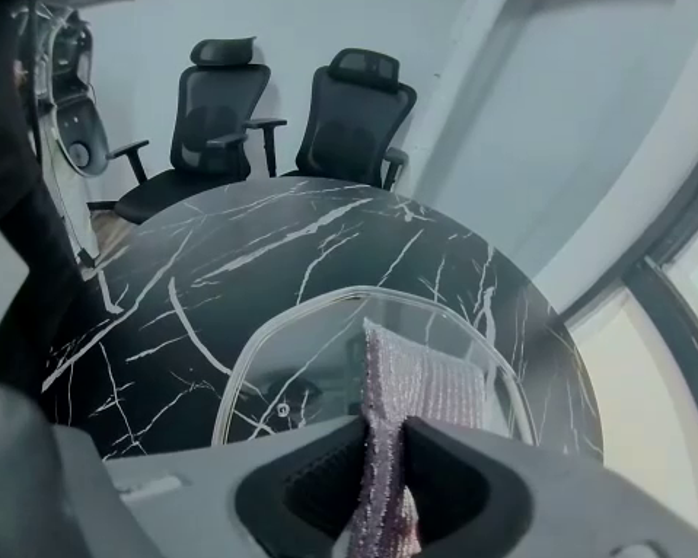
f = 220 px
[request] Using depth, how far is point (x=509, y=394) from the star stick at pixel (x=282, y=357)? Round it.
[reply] I don't see the star stick anywhere in the frame.
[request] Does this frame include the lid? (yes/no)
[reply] yes
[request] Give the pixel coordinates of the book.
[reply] I'd need a view that shows the book, and this one doesn't.
